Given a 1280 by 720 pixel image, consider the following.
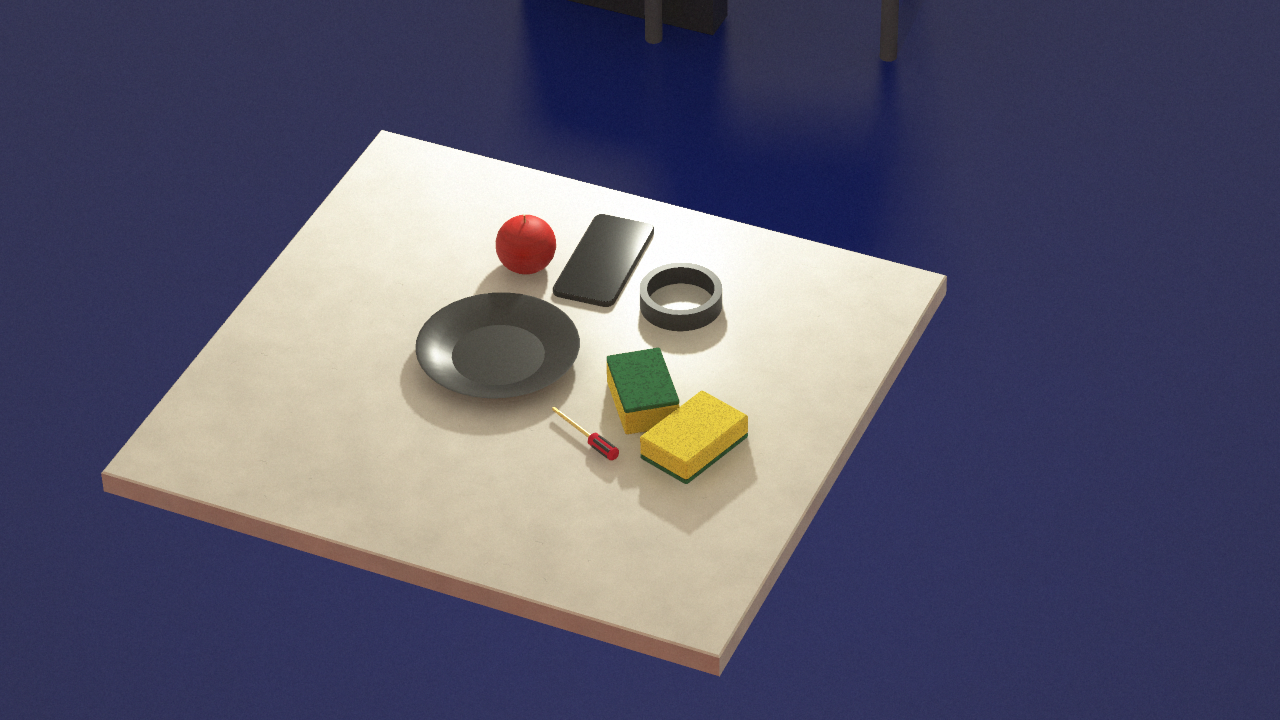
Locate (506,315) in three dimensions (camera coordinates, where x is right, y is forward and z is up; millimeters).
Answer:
(-150, 4129, 50)

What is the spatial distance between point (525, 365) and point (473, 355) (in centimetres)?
6.1

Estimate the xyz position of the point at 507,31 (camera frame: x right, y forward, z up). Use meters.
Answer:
(-0.215, 5.977, 0.533)

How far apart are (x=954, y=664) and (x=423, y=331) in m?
1.097

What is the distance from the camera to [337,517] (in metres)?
3.892

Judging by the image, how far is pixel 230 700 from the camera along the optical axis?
483.1 cm

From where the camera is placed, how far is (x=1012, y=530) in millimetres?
5056

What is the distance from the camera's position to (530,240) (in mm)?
4155

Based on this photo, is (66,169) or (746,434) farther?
(66,169)

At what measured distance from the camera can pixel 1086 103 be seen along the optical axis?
5803mm

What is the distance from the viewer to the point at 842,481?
16.856 ft

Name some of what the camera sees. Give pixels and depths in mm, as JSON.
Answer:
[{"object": "plate", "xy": [497, 345], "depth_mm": 4097}]

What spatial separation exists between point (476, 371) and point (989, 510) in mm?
1235

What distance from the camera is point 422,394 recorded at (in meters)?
4.041

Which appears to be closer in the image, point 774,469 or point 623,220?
point 774,469

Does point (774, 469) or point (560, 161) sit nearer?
point (774, 469)

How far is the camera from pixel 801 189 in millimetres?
5646

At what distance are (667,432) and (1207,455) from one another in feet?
4.751
